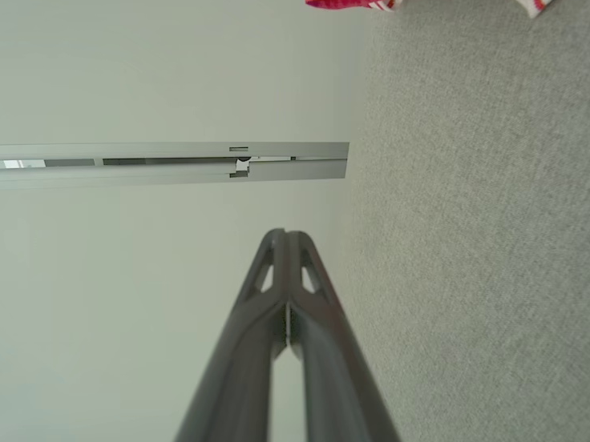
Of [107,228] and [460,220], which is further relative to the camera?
[107,228]

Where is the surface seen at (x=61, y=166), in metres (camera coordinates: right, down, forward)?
(-0.378, -0.089, 0.613)

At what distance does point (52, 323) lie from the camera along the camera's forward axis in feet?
2.503

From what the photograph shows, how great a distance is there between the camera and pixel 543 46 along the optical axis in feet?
0.511

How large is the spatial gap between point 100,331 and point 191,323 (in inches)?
7.28

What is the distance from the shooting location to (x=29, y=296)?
722 millimetres

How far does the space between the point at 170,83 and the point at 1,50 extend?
23.8 cm

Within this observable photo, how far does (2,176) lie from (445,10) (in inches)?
26.48

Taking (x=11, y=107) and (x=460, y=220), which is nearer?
(x=460, y=220)

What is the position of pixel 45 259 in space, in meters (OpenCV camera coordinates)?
(-0.452, 0.071, 0.688)

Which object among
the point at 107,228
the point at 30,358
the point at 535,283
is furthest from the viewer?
the point at 30,358

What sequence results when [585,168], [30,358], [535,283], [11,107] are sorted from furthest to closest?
[30,358]
[11,107]
[535,283]
[585,168]

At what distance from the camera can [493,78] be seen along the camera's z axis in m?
0.184

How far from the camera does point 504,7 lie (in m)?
0.174

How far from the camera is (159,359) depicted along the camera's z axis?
862 millimetres

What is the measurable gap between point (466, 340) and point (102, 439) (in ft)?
3.544

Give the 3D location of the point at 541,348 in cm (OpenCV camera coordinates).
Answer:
(10.0, 5.2, 16.6)

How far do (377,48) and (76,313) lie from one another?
29.06 inches

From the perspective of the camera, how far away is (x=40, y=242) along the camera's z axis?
0.669m

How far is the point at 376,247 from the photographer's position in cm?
33.0

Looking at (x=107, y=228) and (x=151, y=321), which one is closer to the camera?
(x=107, y=228)

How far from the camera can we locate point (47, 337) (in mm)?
781

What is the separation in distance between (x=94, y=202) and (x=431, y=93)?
0.591 m
